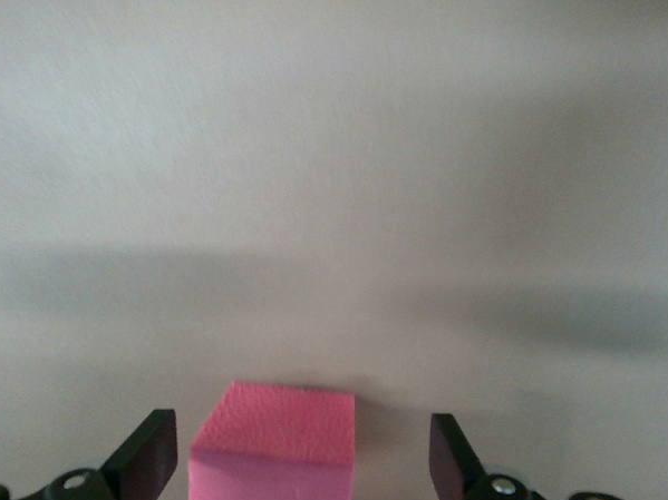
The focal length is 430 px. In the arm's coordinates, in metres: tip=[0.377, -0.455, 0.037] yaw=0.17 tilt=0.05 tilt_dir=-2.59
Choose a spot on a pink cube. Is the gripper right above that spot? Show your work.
Pink cube: at (274, 462)
Spot straight below the gripper: (304, 435)
Error right in the image ≈ -0.009 m
Error up in the image ≈ -0.003 m
Image right, in the arm's axes = (cos(yaw), sin(yaw)) = (cos(0.17), sin(0.17)) = (0.986, 0.169)
Image up, in the arm's axes = (-sin(yaw), cos(yaw)) = (-0.169, 0.986)
Move = error right × image right + error up × image up = -0.009 × (0.986, 0.169) + (-0.003) × (-0.169, 0.986) = (-0.008, -0.004) m
Goal = tip + move = (0.377, -0.455) + (-0.008, -0.004) = (0.369, -0.459) m
Length of the move = √((-0.008)² + (-0.004)²) = 0.009 m
Lined up (within 0.02 m)? 0.009 < 0.02, so yes
